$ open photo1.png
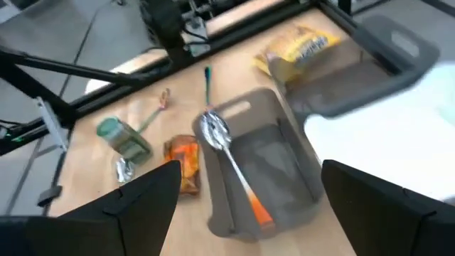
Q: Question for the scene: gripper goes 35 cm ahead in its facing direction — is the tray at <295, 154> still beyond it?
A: No
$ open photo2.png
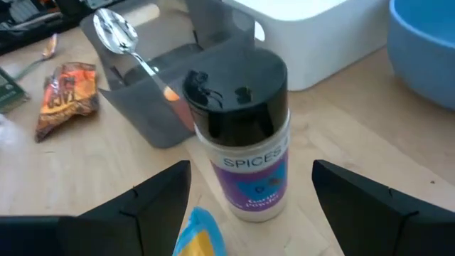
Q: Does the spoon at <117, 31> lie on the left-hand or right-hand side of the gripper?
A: Left
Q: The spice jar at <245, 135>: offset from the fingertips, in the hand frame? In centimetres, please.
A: 0.3 cm to the left; 1.9 cm up; 0.4 cm back
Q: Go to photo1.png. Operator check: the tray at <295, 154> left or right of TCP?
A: Right
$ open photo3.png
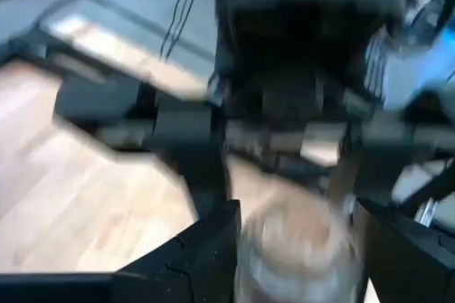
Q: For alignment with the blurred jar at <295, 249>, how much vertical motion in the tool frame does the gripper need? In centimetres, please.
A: 0.3 cm down
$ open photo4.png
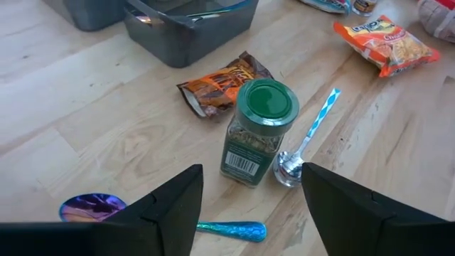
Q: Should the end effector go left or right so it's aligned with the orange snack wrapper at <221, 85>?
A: Left
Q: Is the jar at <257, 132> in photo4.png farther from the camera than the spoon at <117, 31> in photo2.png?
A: No
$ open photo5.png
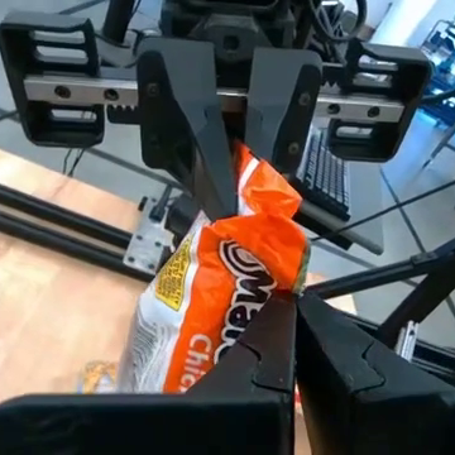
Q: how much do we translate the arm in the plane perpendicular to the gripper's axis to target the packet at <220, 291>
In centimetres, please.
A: 1.8 cm to the left; 0.3 cm up
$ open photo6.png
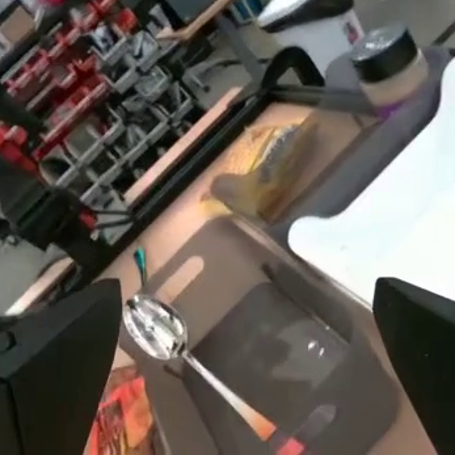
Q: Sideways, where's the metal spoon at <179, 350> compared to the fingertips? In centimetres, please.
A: 3.2 cm to the left
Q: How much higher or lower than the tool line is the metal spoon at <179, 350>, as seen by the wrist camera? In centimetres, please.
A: 16.0 cm down
